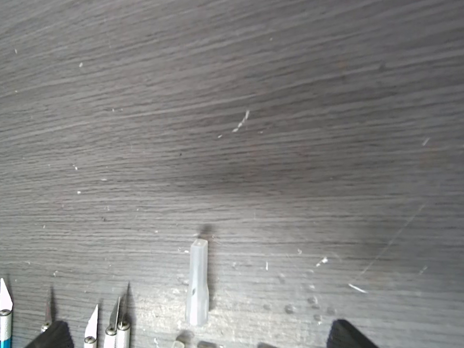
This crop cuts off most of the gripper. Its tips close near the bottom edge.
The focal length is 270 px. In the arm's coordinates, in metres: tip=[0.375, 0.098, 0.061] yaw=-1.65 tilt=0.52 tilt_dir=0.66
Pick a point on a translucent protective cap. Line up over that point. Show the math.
Translucent protective cap: at (198, 297)
Where the gripper would land: (241, 276)
Gap right in the image ≈ -0.020 m
Gap up in the image ≈ -0.010 m
Image right, in the arm's axes = (cos(yaw), sin(yaw)) = (cos(-1.65), sin(-1.65)) = (-0.079, -0.997)
Image up, in the arm's axes = (-sin(yaw), cos(yaw)) = (0.997, -0.079)
Move = gap right · image right + gap up · image up = -0.020 · (-0.079, -0.997) + (-0.010) · (0.997, -0.079) = (-0.008, 0.021) m
Goal = tip + move = (0.375, 0.098) + (-0.008, 0.021) = (0.367, 0.119) m
Length of the move = √((-0.008)² + 0.021²) = 0.022 m
Lined up before the move (within 0.02 m)? 0.022 ≥ 0.02, so no
